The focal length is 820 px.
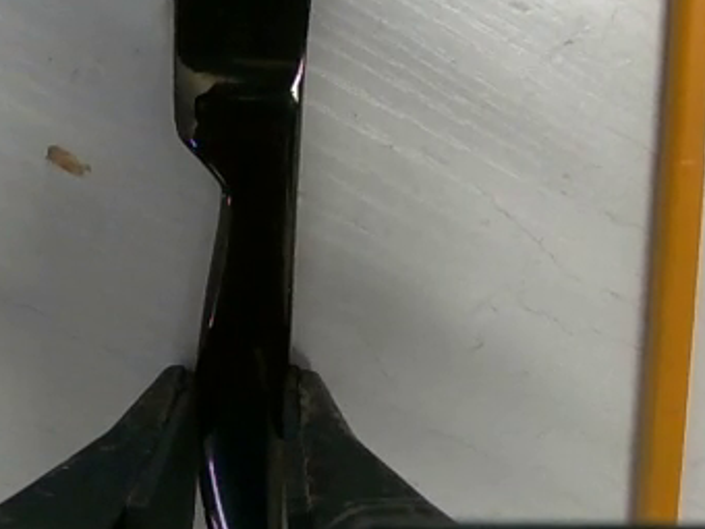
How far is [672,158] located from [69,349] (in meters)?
0.105

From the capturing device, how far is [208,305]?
13.6 cm

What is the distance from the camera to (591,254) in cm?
14.1

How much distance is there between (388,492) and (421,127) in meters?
0.061

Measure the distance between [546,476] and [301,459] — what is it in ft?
0.266

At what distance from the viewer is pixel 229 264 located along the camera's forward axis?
0.131 metres

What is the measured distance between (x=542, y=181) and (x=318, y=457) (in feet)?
0.202

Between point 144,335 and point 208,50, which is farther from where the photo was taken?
point 144,335

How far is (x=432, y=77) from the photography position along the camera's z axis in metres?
0.124

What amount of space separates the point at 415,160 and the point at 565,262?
32 millimetres

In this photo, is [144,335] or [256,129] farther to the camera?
[144,335]

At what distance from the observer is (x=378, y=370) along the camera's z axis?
14.9 cm

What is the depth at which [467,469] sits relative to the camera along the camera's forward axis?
16.1 cm

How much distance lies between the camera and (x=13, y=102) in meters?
0.120

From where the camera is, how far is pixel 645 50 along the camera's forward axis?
0.125 meters

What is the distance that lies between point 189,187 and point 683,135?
77 mm

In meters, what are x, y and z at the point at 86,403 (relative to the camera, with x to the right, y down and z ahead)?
(-0.050, 0.026, 0.147)

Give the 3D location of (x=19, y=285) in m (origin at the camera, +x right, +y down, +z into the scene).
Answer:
(-0.057, 0.003, 0.135)

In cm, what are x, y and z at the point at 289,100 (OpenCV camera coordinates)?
(-0.9, -2.4, 12.0)

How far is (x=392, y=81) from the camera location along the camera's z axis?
124 mm
